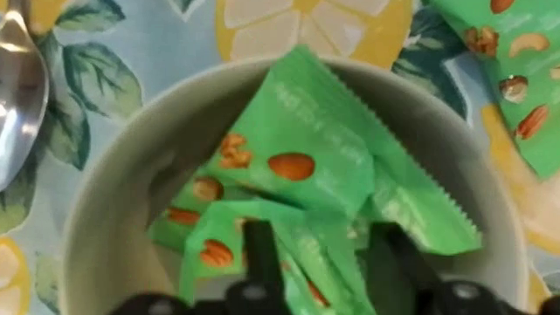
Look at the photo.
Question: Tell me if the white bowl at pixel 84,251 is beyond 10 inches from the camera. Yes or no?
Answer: no

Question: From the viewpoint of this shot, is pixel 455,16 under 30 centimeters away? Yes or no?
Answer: yes

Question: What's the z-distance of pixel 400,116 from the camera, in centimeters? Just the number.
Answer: 20.8

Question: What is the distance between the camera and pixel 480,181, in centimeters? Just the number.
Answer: 21.0

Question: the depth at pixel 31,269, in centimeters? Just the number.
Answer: 25.5

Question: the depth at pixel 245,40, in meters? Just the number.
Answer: 0.253

